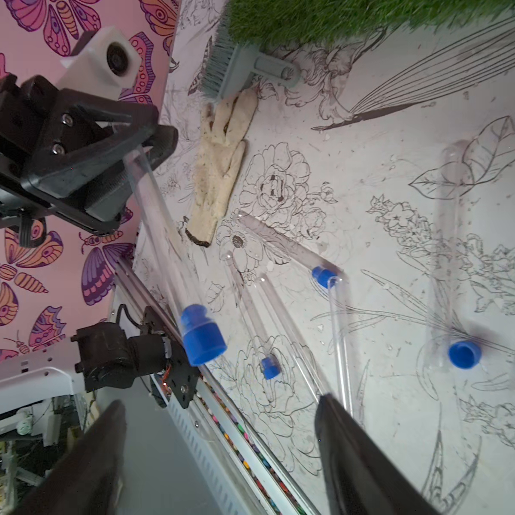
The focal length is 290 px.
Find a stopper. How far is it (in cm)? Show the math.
Location: (203, 334)
Edges: (188, 306), (210, 360)
Size in pixels = sqrt((210 - 188)^2 + (360 - 306)^2) = 58 px
Actual size ≈ 2.3 cm
Distance = focal length * actual size / size in pixels = 290 * 2.3 / 58 = 11.5 cm
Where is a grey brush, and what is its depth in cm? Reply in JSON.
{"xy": [235, 67], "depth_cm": 39.9}
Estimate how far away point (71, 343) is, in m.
0.42
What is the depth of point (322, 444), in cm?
9.2
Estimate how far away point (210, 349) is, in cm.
11.2
